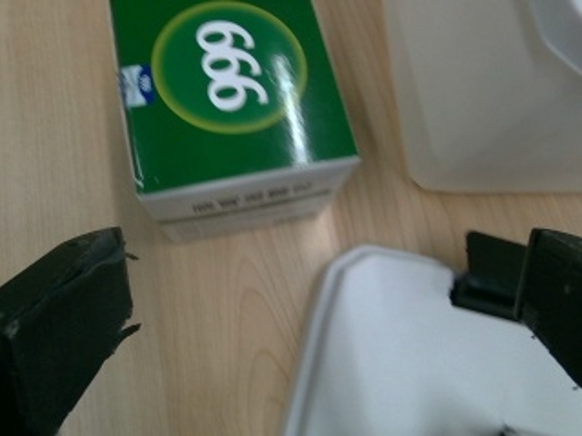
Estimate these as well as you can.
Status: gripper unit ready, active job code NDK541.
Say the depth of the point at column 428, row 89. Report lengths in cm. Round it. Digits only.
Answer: 21
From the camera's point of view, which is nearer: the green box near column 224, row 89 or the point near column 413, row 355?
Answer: green box
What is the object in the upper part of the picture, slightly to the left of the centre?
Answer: It is a green and white box with the number 999 printed on it.
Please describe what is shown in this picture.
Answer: The picture shows a green and white box, a translucent whitish container and a pale tray-like object on a light wooden surface, with dark gripper fingers at the left and right edges.
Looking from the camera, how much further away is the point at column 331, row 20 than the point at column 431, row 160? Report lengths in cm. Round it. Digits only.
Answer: 4
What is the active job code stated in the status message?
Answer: The code is NDK541.
